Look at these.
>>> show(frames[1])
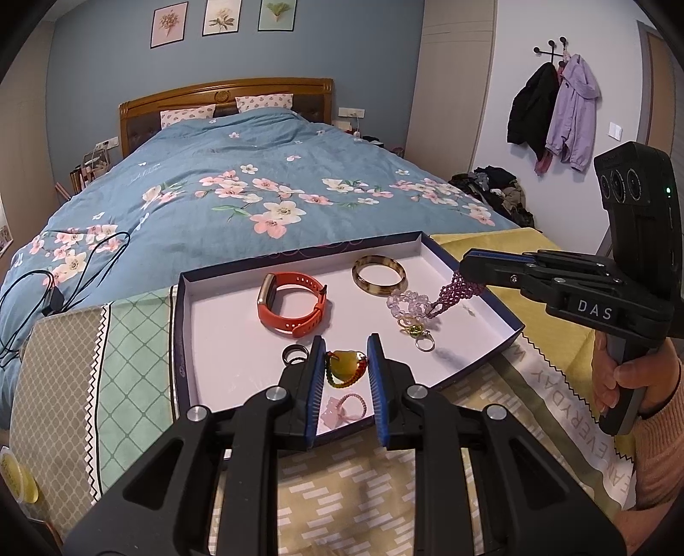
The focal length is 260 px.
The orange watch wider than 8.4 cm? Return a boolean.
false
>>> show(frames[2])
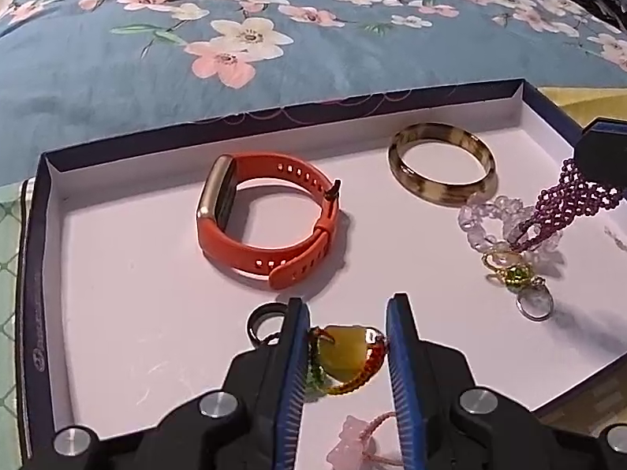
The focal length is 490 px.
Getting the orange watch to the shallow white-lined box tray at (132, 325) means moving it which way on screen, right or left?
left
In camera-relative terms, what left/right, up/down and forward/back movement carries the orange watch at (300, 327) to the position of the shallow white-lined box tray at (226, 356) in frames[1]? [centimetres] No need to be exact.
6 cm to the left, then 3 cm down, then 1 cm back
